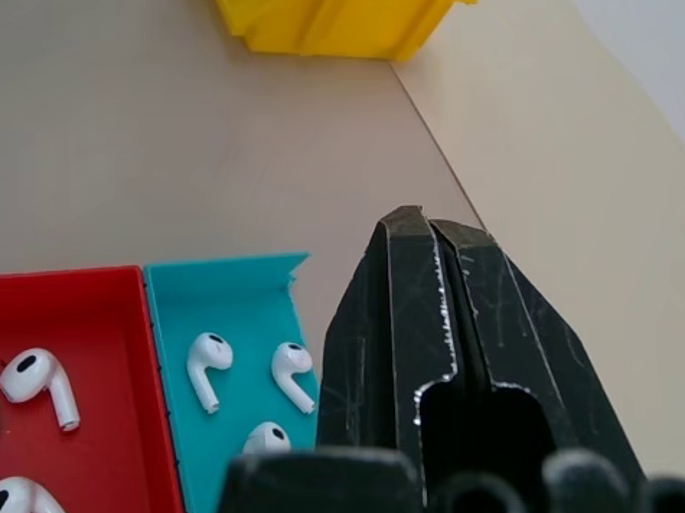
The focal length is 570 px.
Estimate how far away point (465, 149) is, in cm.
44.5
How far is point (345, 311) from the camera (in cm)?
7.0
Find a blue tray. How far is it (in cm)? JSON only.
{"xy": [237, 297], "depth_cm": 26.4}
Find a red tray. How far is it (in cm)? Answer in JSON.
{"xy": [108, 470], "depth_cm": 19.8}
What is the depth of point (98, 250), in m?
0.248
